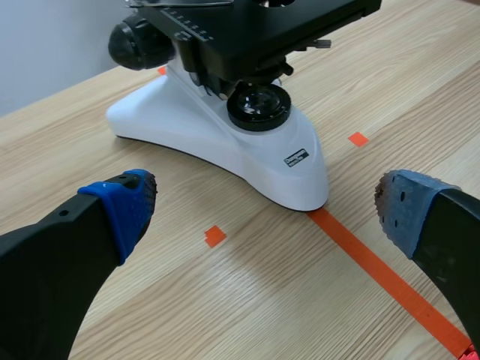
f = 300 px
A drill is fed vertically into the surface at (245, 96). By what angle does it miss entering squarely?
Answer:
5 deg
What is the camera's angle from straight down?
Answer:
38 deg
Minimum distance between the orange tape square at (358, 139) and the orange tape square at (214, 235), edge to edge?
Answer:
19.6 cm
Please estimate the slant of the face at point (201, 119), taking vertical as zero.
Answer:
64 deg
